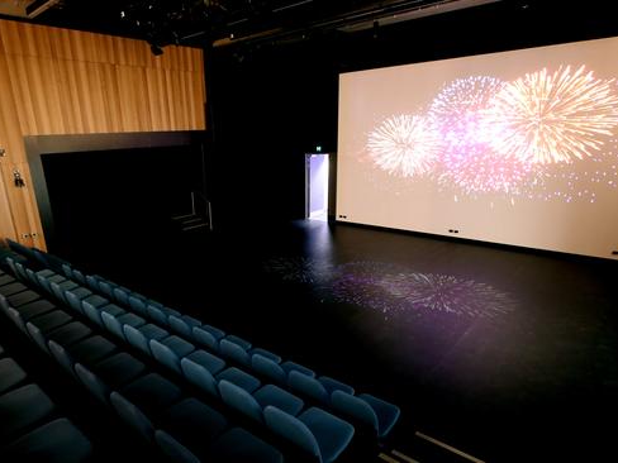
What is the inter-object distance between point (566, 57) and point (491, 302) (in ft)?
12.7

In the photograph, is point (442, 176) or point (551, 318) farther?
point (442, 176)

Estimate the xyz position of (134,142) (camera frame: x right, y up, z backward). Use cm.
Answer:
(-339, 174, -694)

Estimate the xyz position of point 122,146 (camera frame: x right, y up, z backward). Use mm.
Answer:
(-3544, 1619, -6744)

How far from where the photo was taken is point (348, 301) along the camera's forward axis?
16.0 feet

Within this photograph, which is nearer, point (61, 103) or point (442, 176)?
point (61, 103)

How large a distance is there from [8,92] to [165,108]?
2.67 metres

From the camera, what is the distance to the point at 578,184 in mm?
6080

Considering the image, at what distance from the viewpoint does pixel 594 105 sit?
575 centimetres

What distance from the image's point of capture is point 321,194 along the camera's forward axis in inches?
377

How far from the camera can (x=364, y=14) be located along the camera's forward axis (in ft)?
17.8

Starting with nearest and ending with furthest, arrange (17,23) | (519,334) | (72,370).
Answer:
(72,370) < (519,334) < (17,23)

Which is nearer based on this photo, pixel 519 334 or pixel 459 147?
pixel 519 334

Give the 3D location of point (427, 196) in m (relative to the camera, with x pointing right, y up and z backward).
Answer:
(2.25, 0.67, -7.35)

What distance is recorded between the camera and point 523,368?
12.0ft

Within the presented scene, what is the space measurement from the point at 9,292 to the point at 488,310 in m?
5.37

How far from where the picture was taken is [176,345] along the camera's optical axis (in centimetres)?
303

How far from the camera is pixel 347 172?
8216 millimetres

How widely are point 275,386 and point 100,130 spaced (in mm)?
5928

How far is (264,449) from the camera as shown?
1958 mm

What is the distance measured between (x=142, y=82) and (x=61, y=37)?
146 cm

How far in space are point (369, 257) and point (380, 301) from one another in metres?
1.67

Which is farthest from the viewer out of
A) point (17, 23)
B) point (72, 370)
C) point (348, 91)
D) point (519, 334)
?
point (348, 91)
